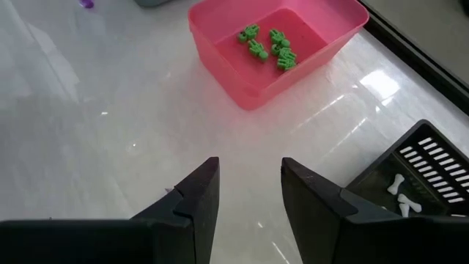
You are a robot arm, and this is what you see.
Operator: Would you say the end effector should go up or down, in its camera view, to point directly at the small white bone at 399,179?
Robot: down
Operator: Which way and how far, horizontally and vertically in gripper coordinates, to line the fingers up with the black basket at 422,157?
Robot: 7.8 inches right / 2.5 inches down
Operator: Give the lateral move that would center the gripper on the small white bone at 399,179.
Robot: 7.0 inches right
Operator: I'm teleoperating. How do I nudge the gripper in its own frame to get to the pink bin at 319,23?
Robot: 4.4 inches right / 3.1 inches up / 10.6 inches forward
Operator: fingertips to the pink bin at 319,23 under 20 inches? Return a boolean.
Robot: true
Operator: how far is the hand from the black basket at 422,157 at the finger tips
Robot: about 9.8 inches
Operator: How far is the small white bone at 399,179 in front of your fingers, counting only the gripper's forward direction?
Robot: about 5.3 inches
